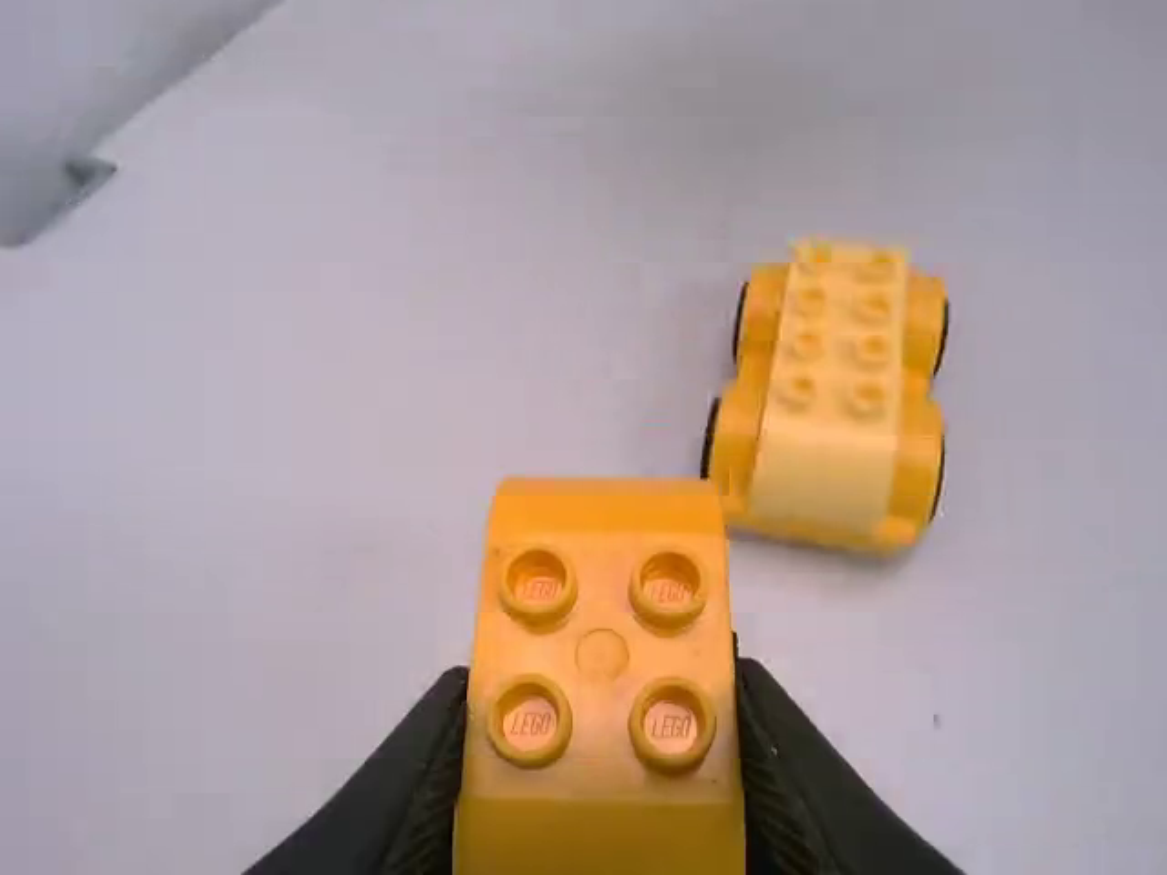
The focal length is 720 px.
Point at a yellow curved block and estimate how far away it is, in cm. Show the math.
Position in the image: (602, 766)
Opposite edges: (471, 677), (733, 677)
Size in the image = 733 − 471 = 262 px
Physical size ≈ 3.1 cm
Distance = focal length × physical size / size in the image = 720 × 3.1 / 262 = 8.5 cm
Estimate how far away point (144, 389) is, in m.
0.263
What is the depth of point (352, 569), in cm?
20.8
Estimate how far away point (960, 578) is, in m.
0.185
